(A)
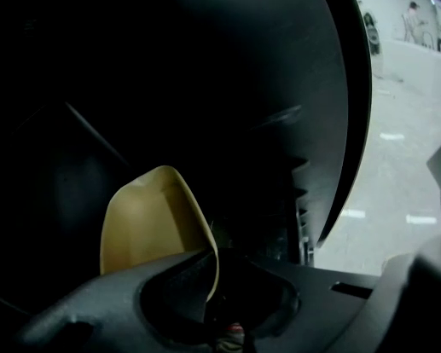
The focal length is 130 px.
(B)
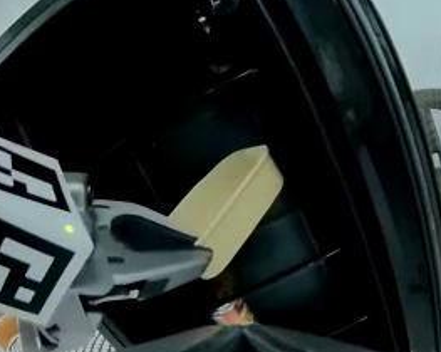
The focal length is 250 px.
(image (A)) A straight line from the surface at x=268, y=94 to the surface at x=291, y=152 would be 7.0 cm long.
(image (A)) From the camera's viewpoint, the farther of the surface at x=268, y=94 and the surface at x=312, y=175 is the surface at x=312, y=175.
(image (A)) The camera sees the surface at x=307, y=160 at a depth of 14.0 cm.
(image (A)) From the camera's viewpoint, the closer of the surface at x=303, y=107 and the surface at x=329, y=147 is the surface at x=303, y=107.
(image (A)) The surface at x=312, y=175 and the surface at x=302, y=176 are 1.3 cm apart.
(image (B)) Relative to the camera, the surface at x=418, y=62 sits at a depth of 80.8 cm.
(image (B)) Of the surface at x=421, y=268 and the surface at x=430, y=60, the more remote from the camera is the surface at x=430, y=60.
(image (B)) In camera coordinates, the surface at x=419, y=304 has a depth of 20.5 cm.
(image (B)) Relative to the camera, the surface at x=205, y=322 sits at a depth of 38.8 cm.
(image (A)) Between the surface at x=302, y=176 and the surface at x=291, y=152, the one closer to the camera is the surface at x=291, y=152.
